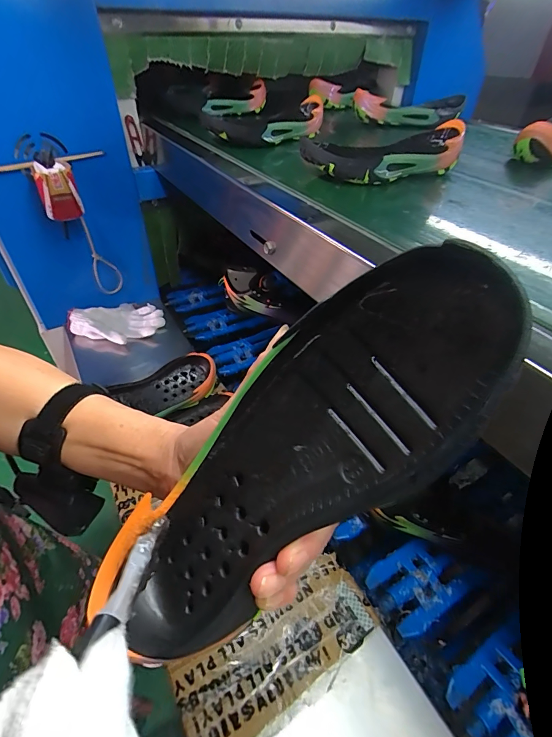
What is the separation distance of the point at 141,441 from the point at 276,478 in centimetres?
11.4

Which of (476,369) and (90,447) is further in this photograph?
(90,447)

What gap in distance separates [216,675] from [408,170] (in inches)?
26.62

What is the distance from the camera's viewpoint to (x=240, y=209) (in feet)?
1.643

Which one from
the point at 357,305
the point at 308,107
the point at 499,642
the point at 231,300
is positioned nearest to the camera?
the point at 357,305

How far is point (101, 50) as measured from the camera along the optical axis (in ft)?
2.187

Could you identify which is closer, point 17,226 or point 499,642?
point 499,642

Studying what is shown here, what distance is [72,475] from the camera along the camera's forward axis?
28.4 centimetres

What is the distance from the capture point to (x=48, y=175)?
64.8cm

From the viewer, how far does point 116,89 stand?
70.7cm

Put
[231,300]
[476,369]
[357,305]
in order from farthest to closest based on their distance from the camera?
[231,300] → [357,305] → [476,369]

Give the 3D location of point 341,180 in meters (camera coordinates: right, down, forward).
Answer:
(0.089, -0.253, 0.501)

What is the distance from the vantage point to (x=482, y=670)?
45.0 cm

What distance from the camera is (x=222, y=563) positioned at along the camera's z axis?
0.642ft

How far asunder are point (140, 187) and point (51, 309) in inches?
13.20

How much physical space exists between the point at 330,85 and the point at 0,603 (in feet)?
3.581

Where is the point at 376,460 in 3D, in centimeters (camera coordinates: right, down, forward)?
(4.4, 4.0, 16.2)

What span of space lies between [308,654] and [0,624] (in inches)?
12.63

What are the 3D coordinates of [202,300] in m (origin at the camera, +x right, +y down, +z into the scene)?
(-0.205, -0.188, 1.033)

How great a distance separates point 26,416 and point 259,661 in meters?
0.372

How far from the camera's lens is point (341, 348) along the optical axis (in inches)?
7.38

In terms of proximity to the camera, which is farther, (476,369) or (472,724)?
(472,724)

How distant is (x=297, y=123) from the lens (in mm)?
671
